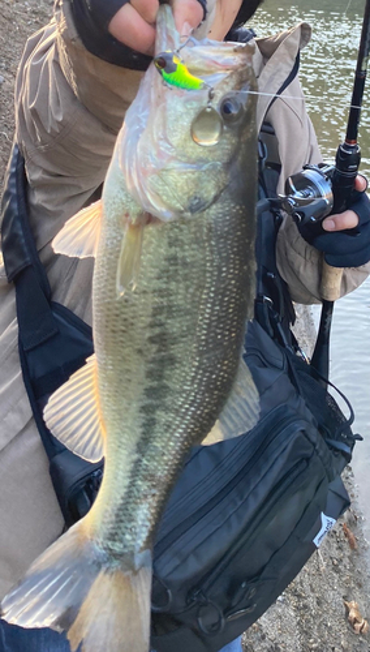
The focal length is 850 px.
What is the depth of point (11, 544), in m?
0.67
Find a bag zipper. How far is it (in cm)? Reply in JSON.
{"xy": [231, 553], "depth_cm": 67.3}
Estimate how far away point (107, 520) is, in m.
0.61
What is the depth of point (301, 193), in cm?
74.5
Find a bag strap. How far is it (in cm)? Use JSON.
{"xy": [266, 256], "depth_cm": 80.9}
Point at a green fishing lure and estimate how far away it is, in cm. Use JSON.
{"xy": [176, 72], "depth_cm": 55.8}
